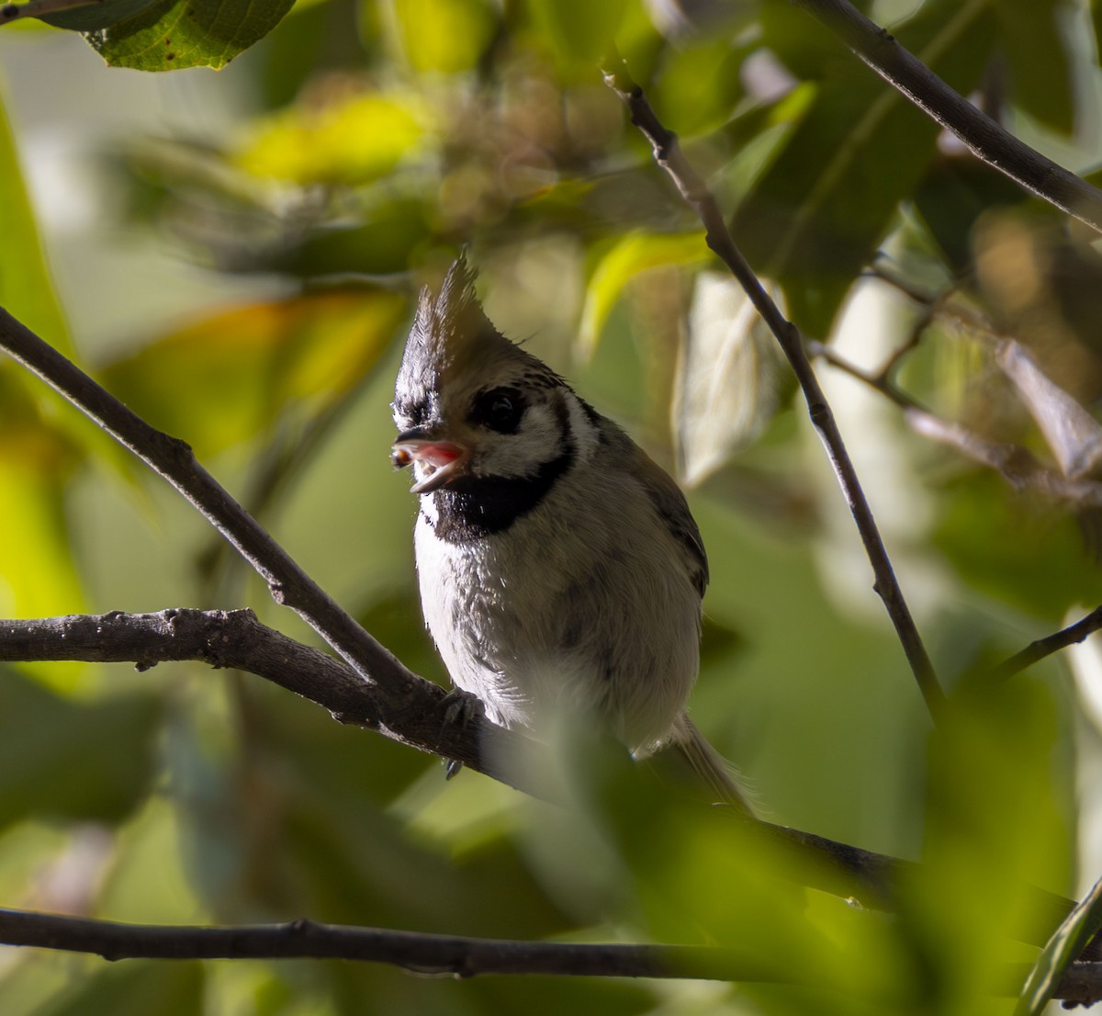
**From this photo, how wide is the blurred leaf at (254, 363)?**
0.8 inches

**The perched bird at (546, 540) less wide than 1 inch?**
No

